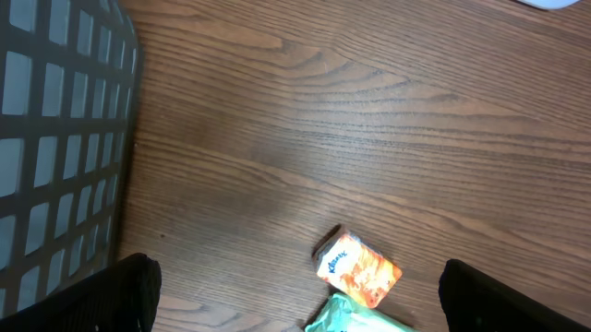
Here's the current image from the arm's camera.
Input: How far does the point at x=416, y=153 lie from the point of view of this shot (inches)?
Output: 12 inches.
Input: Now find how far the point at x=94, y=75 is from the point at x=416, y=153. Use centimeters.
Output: 28 centimeters.
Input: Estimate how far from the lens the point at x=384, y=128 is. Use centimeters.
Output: 31 centimeters.
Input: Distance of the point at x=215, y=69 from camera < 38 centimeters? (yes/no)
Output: Yes.
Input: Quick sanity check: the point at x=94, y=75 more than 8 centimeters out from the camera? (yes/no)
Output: Yes.
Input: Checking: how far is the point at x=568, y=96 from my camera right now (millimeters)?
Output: 314 millimeters.
